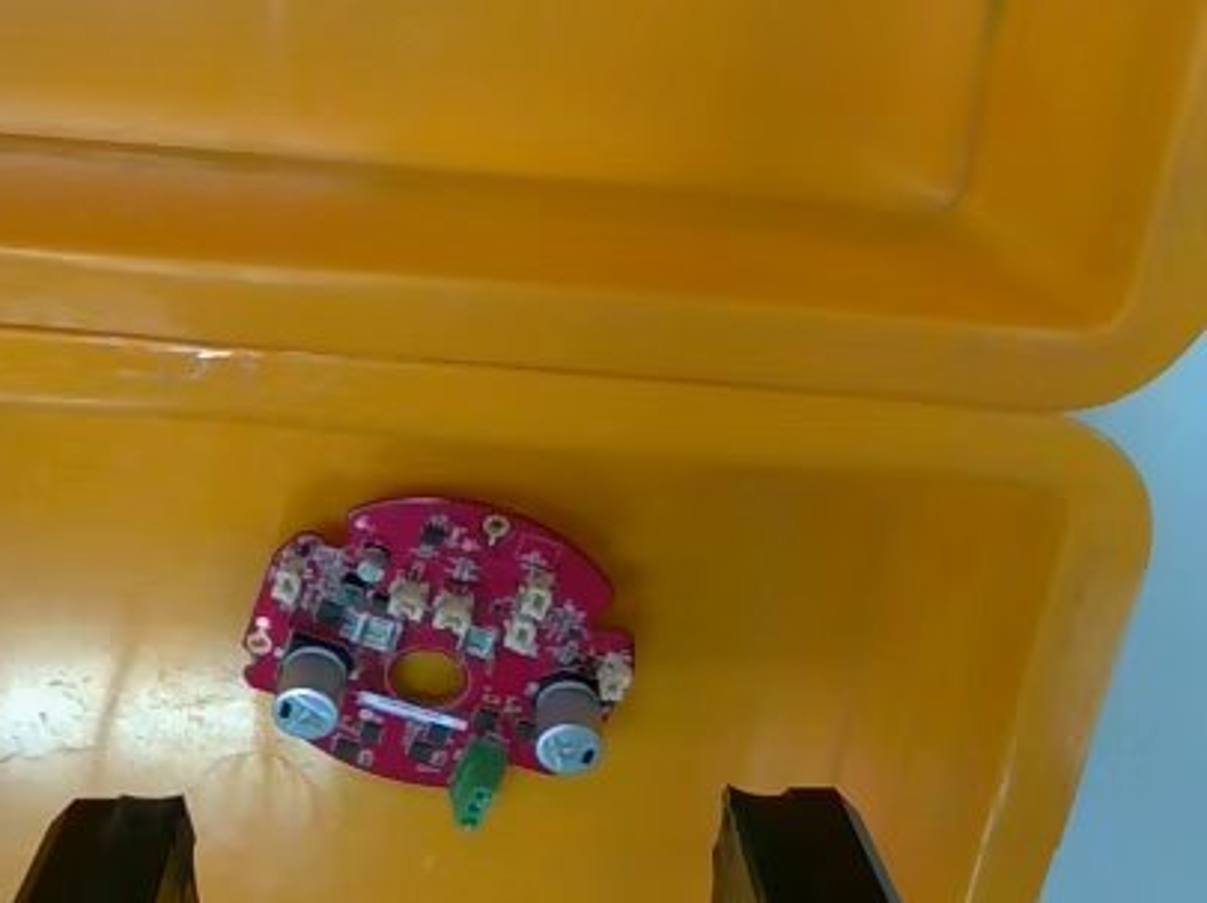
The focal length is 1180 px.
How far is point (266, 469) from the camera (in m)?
0.28
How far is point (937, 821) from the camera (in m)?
0.25
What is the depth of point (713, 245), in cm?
23.2
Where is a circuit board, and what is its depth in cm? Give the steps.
Location: (493, 609)
Opposite edges: (262, 583), (618, 702)
Size in the image = √((618 − 262)² + (702 − 583)²) = 375 px
True size ≈ 9.0 cm
Depth = focal length × true size ÷ size in the image = 1180 × 9.0 ÷ 375 = 28.3 cm
